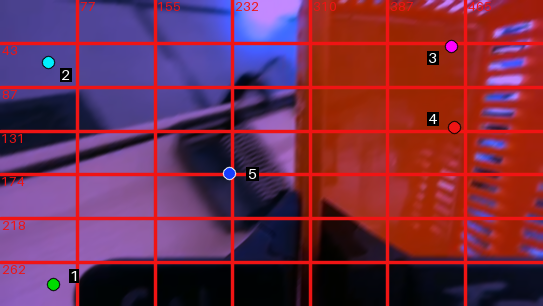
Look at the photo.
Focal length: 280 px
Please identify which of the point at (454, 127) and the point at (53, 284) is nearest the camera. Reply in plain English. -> The point at (454, 127), it seems.
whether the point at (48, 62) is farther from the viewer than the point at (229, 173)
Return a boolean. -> true
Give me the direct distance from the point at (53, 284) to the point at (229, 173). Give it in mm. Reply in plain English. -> Somewhere around 230 millimetres.
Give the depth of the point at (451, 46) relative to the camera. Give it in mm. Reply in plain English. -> That's 172 millimetres.
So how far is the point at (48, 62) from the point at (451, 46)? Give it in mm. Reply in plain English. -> They're about 1690 millimetres apart.
